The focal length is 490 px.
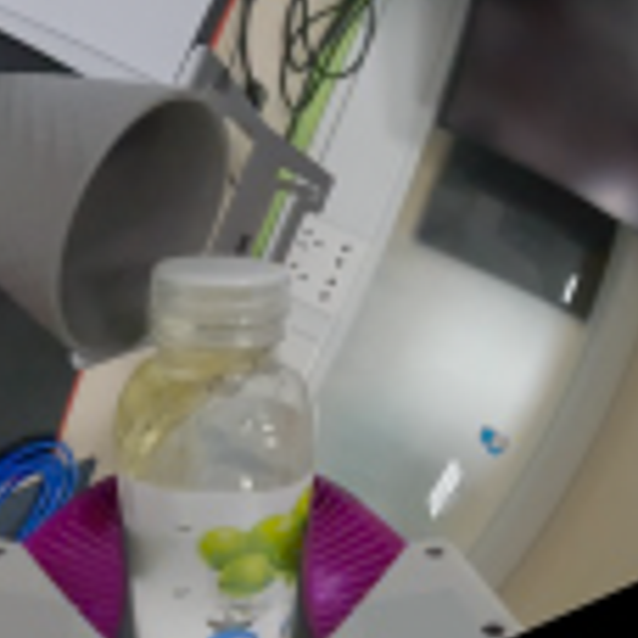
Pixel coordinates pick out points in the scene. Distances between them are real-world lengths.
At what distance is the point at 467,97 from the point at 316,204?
18.8 cm

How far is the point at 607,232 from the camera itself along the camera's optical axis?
1.589ft

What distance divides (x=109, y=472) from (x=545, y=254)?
1.720ft

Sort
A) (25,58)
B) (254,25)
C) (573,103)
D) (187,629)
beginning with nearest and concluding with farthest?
(187,629)
(25,58)
(254,25)
(573,103)

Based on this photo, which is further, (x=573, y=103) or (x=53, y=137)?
(x=573, y=103)

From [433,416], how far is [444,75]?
373 mm

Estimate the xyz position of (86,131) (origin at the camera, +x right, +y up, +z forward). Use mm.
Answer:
(-51, 43, 96)

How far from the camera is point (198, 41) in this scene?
27.0cm

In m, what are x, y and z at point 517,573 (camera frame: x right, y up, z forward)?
(0.255, -0.302, 0.487)

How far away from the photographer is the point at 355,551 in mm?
105

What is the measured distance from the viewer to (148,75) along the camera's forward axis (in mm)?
235

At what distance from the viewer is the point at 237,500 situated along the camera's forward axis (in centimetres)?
10.3

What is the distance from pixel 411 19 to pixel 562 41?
185mm

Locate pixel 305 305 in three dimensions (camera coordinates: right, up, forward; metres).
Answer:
(-0.014, 0.014, 0.511)

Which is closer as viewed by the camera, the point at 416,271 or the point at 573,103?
the point at 573,103

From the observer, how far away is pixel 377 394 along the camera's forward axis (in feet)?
1.782

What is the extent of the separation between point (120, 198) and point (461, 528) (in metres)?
0.530

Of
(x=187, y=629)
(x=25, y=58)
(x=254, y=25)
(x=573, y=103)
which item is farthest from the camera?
(x=573, y=103)

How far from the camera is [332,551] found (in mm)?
105

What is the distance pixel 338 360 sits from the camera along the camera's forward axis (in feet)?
1.797

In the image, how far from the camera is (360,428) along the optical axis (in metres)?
0.547

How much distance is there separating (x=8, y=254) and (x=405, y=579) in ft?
0.393

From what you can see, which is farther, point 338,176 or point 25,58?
point 338,176
